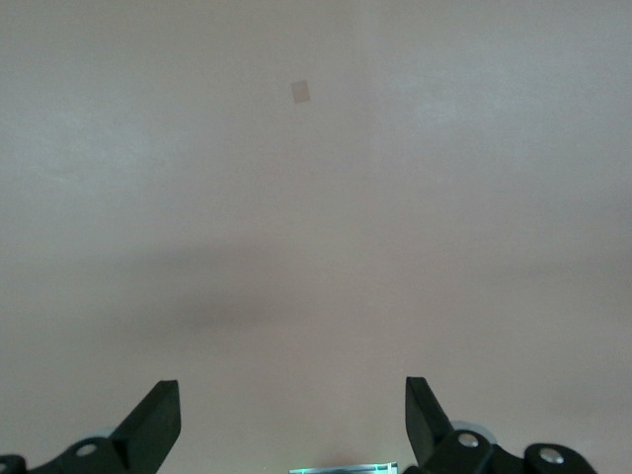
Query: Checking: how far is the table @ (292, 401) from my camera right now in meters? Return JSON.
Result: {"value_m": 0.652}
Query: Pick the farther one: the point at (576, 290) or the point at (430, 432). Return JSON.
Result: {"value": "point at (576, 290)"}
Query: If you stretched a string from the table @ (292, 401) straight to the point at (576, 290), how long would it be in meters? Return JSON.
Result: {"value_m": 0.498}
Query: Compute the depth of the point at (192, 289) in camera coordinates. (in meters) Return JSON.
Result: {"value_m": 0.614}
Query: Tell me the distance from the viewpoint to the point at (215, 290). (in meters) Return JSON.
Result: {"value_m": 0.614}
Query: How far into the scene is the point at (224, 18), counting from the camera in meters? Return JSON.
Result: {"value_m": 0.534}
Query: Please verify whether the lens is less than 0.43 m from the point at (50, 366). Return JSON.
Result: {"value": false}
